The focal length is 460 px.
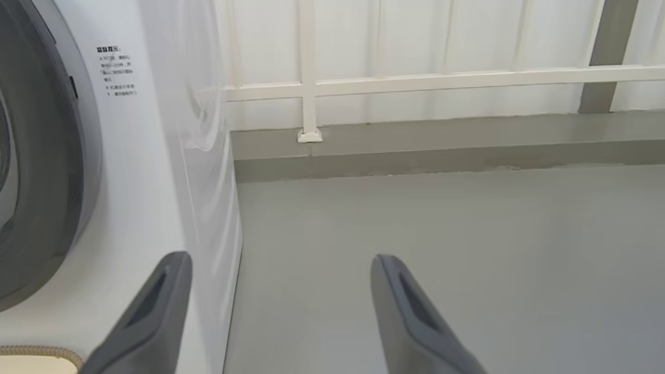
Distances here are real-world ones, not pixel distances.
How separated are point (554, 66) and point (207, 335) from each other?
121.1 cm

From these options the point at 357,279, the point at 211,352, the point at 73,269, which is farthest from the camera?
the point at 357,279

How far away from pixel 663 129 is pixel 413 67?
69.7cm

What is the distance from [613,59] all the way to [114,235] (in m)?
1.35

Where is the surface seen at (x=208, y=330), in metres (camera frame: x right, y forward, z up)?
(-0.160, 0.578, -0.188)

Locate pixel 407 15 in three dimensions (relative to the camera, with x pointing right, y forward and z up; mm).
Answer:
(198, 1252, 454)

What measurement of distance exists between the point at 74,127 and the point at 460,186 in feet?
3.35

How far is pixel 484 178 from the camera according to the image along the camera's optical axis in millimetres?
1284

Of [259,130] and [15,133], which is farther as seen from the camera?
[259,130]

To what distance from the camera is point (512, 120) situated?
1450mm

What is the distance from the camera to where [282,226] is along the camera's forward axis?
104.8cm

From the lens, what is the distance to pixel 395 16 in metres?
1.25

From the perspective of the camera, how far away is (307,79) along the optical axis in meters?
1.21

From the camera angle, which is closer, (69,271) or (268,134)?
(69,271)

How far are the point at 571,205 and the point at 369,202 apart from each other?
0.46 meters

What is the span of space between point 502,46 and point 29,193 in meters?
1.24

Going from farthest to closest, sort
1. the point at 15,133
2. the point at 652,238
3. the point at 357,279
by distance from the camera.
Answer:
1. the point at 652,238
2. the point at 357,279
3. the point at 15,133

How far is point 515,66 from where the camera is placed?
4.351ft

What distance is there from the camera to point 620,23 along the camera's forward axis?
4.165 feet

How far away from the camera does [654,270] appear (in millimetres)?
894

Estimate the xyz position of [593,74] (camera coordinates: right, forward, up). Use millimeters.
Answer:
(686, 1306, 298)

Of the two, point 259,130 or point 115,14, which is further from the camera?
point 259,130

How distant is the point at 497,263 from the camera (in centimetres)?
92.0
